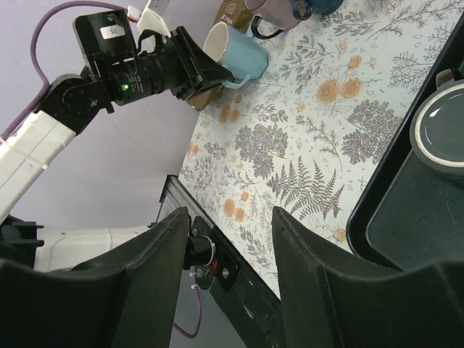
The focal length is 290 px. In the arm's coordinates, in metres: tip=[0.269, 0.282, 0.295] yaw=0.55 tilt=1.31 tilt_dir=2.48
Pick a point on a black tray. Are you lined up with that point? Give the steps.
Black tray: at (404, 225)
Going straight down, the gripper lands at: (431, 233)
Error right in the image ≈ -0.026 m
Error up in the image ≈ 0.011 m
Image right, in the arm's axes = (cos(yaw), sin(yaw)) = (cos(0.55), sin(0.55)) = (0.853, 0.523)
Image up, in the arm's axes = (-sin(yaw), cos(yaw)) = (-0.523, 0.853)
Move = error right × image right + error up × image up = -0.026 × (0.853, 0.523) + 0.011 × (-0.523, 0.853) = (-0.028, -0.004) m
Goal = tip + move = (0.269, 0.282) + (-0.028, -0.004) = (0.241, 0.278) m
Length of the move = √((-0.028)² + (-0.004)²) = 0.028 m
Lined up (within 0.02 m)? 0.028 ≥ 0.02, so no
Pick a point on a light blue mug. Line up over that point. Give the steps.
Light blue mug: at (229, 47)
Going straight down, the gripper lands at: (431, 233)
Error right in the image ≈ -0.226 m
Error up in the image ≈ 0.331 m
Image right, in the arm's axes = (cos(yaw), sin(yaw)) = (cos(0.55), sin(0.55)) = (0.853, 0.523)
Image up, in the arm's axes = (-sin(yaw), cos(yaw)) = (-0.523, 0.853)
Move = error right × image right + error up × image up = -0.226 × (0.853, 0.523) + 0.331 × (-0.523, 0.853) = (-0.366, 0.164) m
Goal = tip + move = (0.269, 0.282) + (-0.366, 0.164) = (-0.097, 0.446) m
Length of the move = √((-0.366)² + 0.164²) = 0.401 m
Lined up to begin with (within 0.02 m)? 0.401 ≥ 0.02, so no
